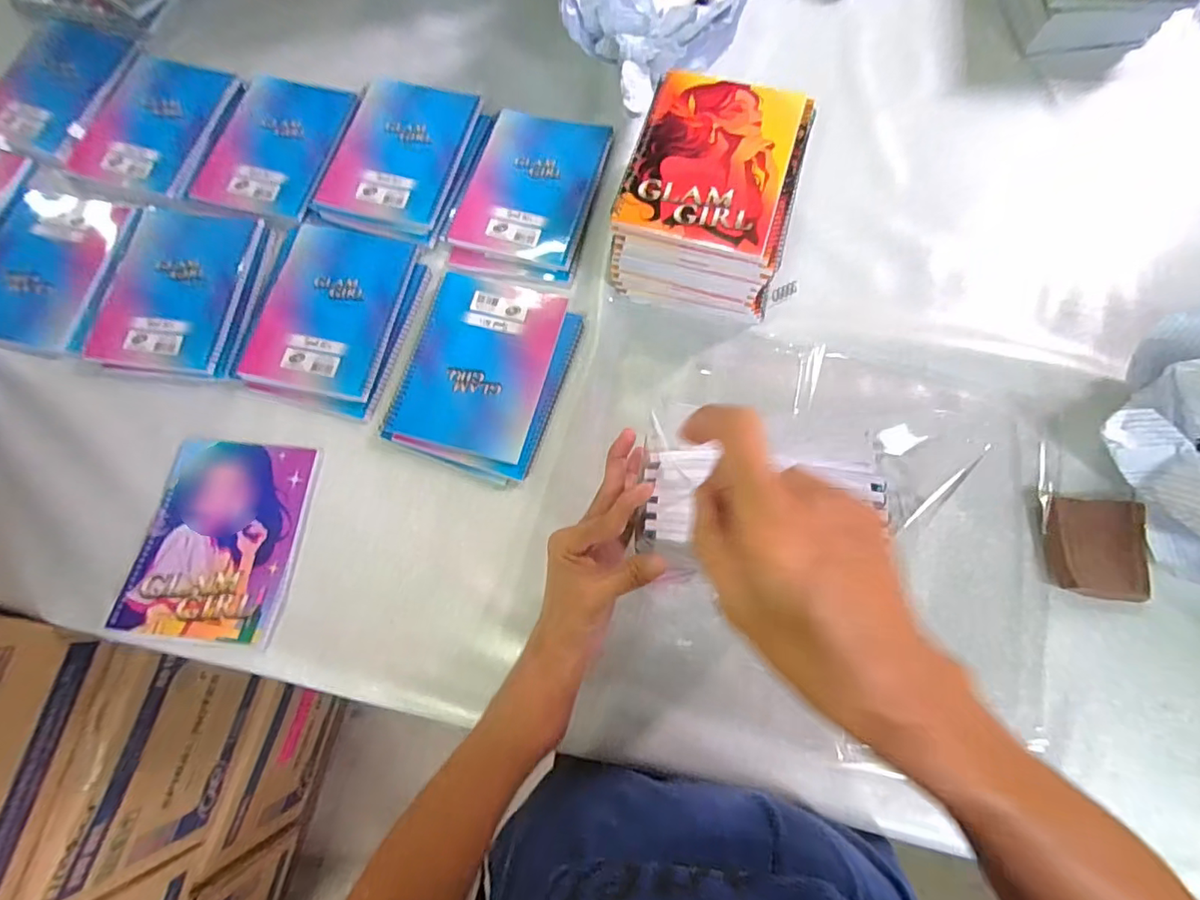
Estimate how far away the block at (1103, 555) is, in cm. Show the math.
Edge pixels: (1042, 548), (1147, 548)
Physical span ≈ 9.7 cm
Span in the image = 1147 − 1042 = 105 px
Focal length ≈ 550 px
Distance = focal length × physical span / span in the image = 550 × 9.7 / 105 = 50.8 cm
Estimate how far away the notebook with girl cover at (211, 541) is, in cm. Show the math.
Edge pixels: (247, 442), (188, 640)
Physical span ≈ 20.7 cm
Span in the image = √((247 − 188)² + (640 − 442)²) = 207 px
Distance = focal length × physical span / span in the image = 550 × 20.7 / 207 = 55.0 cm
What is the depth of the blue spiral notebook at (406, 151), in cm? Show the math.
Edge pixels: (423, 86), (369, 228)
Physical span ≈ 18.6 cm
Span in the image = √((423 − 369)² + (228 − 86)²) = 152 px
Distance = focal length × physical span / span in the image = 550 × 18.6 / 152 = 67.3 cm
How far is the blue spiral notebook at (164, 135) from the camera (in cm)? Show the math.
Edge pixels: (195, 65), (127, 195)
Physical span ≈ 18.7 cm
Span in the image = √((195 − 127)² + (195 − 65)²) = 147 px
Distance = focal length × physical span / span in the image = 550 × 18.7 / 147 = 70.0 cm
